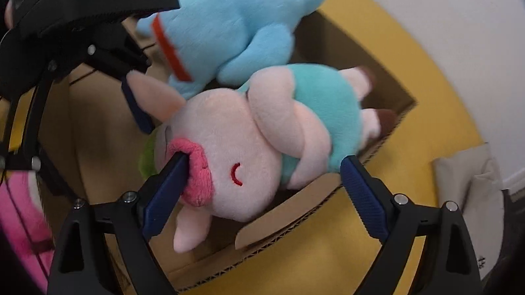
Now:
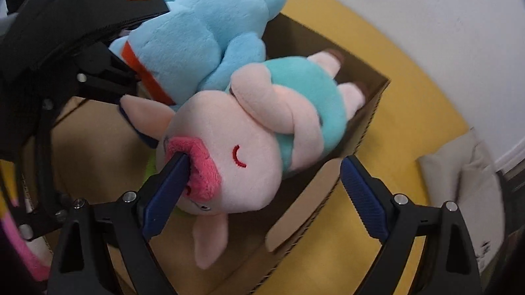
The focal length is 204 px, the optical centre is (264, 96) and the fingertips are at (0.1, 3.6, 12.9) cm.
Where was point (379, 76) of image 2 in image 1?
[407, 97]
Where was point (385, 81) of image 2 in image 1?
[412, 101]
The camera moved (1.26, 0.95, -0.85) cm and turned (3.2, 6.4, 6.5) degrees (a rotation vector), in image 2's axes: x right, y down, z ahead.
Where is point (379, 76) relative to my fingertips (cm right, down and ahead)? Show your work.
Match in image 1: (407, 97)
Lens distortion: too large to triangulate
Estimated depth ≈ 19.8 cm
Right of the camera ≈ 12.6 cm
Down from the camera ≈ -2.1 cm
From the fingertips = (right, down, depth) - fingertips = (12.6, -2.1, 19.8) - (0.1, 3.6, 12.9) = (12.5, -5.7, 6.9) cm
Is that point where the fingertips would close? no
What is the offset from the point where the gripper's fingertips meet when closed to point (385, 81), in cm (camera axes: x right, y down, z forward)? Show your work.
Match in image 1: (412, 101)
Lens distortion: too large to triangulate
Estimated depth ≈ 19.5 cm
Right of the camera ≈ 13.2 cm
Down from the camera ≈ -1.6 cm
From the fingertips = (right, down, depth) - fingertips = (13.2, -1.6, 19.5) - (0.1, 3.6, 12.9) = (13.1, -5.2, 6.6) cm
Is that point where the fingertips would close? no
